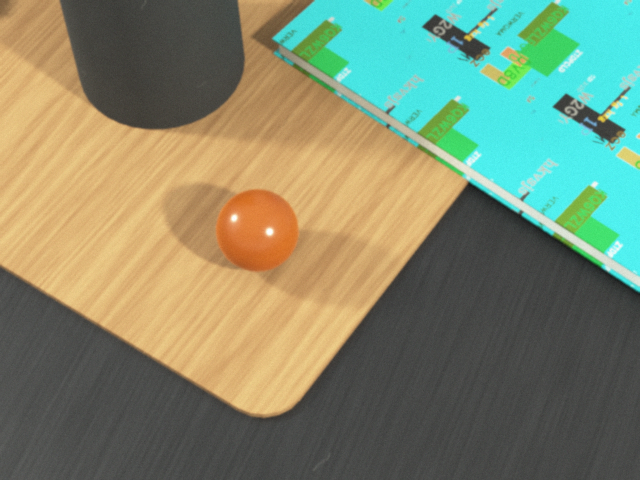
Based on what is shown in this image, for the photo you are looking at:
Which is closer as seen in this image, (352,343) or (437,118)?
(352,343)

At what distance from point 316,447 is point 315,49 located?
173 mm

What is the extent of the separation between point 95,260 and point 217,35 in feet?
0.322

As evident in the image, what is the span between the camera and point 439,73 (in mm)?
650

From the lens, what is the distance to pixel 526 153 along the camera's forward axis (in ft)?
2.055

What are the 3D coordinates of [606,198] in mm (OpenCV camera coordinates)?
(108, -16, 613)

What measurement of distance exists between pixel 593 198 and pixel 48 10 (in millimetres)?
246

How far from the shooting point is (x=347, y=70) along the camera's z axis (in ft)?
2.142

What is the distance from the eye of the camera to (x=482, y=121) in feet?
2.086

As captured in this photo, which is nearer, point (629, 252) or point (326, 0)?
point (629, 252)

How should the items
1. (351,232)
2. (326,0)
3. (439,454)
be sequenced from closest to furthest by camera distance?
(439,454) < (351,232) < (326,0)

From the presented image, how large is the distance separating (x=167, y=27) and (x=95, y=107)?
0.228 ft

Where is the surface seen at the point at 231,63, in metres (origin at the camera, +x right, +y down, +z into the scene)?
(-0.035, -0.070, 0.648)

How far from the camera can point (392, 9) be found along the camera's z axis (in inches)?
26.38

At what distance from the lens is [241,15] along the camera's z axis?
2.248ft

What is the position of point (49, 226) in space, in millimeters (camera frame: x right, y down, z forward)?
(-104, -5, 628)

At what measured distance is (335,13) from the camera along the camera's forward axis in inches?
26.39

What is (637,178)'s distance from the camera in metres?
0.618

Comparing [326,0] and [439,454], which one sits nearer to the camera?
[439,454]

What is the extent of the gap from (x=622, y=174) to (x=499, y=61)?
72mm

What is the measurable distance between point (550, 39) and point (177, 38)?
0.505 ft

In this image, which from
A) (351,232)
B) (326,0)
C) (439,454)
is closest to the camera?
(439,454)

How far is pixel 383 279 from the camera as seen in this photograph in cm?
60.9
